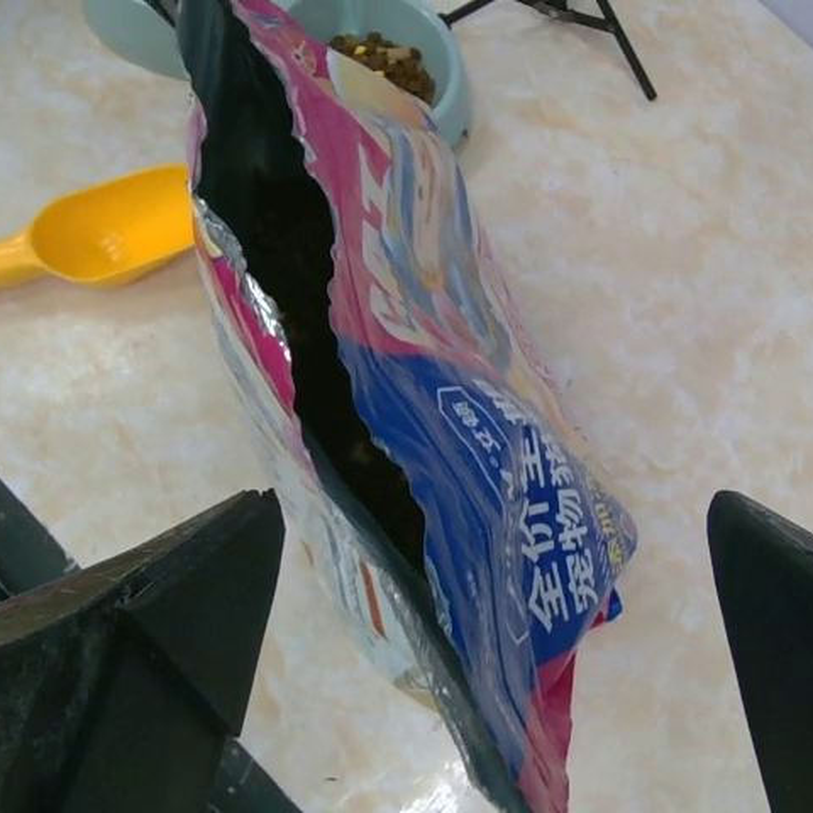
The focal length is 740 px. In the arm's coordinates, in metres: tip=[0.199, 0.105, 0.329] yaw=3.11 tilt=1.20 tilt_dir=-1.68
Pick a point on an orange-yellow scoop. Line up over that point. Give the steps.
Orange-yellow scoop: pixel (116, 227)
Where the gripper would land: (397, 610)
Error right in the picture ≈ -0.190 m
Error up in the picture ≈ 0.228 m
Picture right, in the arm's axes = (cos(yaw), sin(yaw)) = (cos(3.11), sin(3.11)) = (-1.000, 0.032)
Picture up, in the arm's axes = (-sin(yaw), cos(yaw)) = (-0.032, -1.000)
Move = error right × picture right + error up × picture up = -0.190 × (-1.000, 0.032) + 0.228 × (-0.032, -1.000) = (0.183, -0.234) m
Target = tip + move = (0.199, 0.105) + (0.183, -0.234) = (0.382, -0.129) m
Length of the move = √(0.183² + (-0.234)²) = 0.297 m
Lined up to begin with (within 0.02 m)? 0.297 ≥ 0.02, so no
